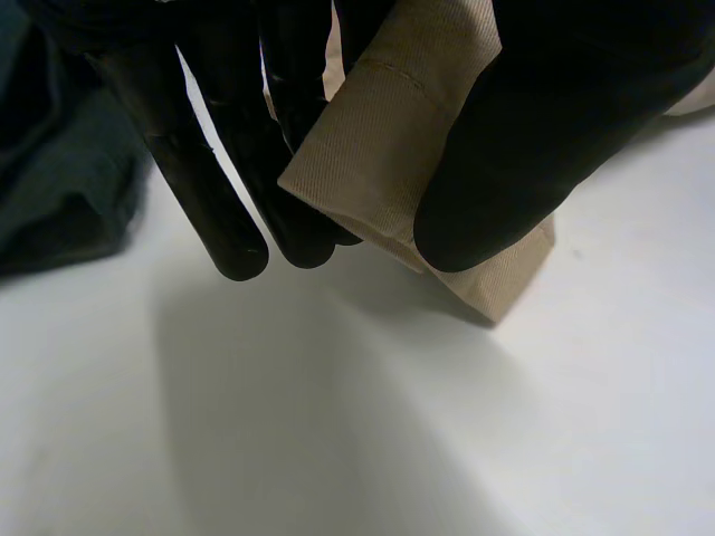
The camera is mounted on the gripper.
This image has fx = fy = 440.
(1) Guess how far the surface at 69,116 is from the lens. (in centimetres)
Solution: 21.8
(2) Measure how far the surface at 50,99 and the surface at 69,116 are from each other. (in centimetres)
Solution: 1.0
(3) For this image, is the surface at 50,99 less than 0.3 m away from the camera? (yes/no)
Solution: Yes.
